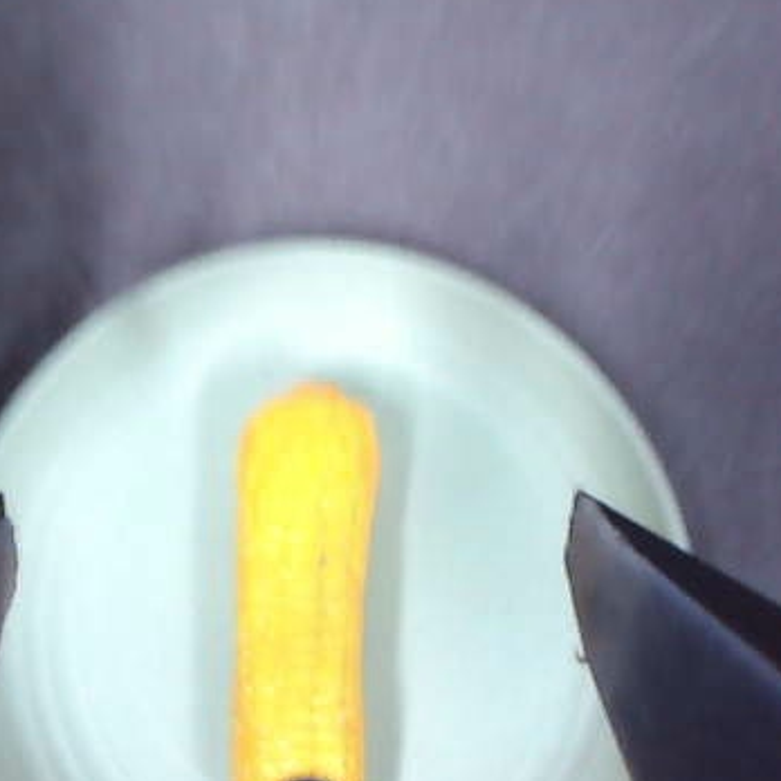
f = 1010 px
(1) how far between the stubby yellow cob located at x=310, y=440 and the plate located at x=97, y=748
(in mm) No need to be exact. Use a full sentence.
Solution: The direct distance between the stubby yellow cob located at x=310, y=440 and the plate located at x=97, y=748 works out to 104 mm.
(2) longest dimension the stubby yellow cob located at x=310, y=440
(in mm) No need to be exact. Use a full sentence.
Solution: The maximum extent of the stubby yellow cob located at x=310, y=440 is roughly 98 mm.
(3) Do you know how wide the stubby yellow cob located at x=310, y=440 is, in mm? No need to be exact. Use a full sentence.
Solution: The real width of the stubby yellow cob located at x=310, y=440 is roughly 32 mm.
